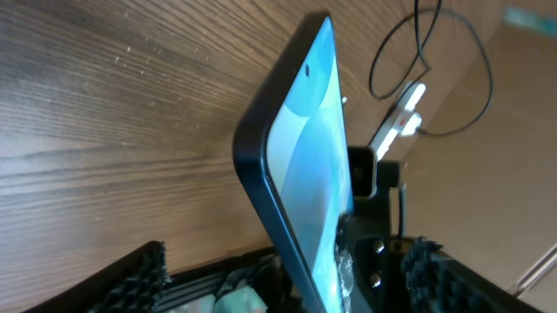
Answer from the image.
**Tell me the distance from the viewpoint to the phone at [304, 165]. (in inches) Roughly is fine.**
3 inches from the camera.

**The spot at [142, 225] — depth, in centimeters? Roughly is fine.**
I'd say 31 centimeters.

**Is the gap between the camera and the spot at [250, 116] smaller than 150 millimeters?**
Yes.

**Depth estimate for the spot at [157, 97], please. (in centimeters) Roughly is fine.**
I'd say 24 centimeters.

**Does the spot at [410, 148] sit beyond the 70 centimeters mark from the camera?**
Yes.

